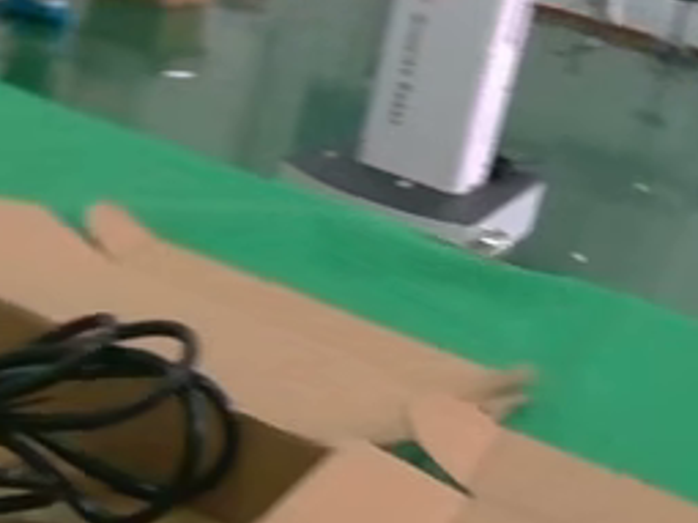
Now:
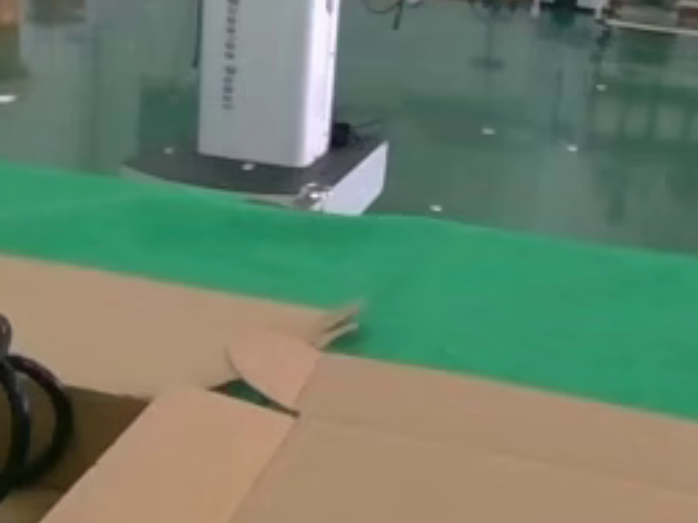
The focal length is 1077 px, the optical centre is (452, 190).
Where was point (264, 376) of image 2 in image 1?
[439, 443]
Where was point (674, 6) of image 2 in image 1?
out of view
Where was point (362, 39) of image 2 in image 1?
[536, 77]
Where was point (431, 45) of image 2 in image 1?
[597, 91]
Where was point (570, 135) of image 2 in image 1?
out of view
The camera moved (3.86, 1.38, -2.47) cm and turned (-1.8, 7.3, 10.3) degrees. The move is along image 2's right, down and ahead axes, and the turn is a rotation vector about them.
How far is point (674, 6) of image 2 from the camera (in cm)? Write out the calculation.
Same point in image 1: out of view, so can't triangulate
Depth ≈ 623.0 cm
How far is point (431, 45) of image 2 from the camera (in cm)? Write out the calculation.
Same point in image 1: (597, 91)
Lens distortion: small
Corrected for the turn = (597, 91) rotated by (1.8, -7.3, -10.3) degrees = (437, 46)
Shift in x = 437 - 431 = 6 px, too small to triangulate
Depth ≈ 553.8 cm
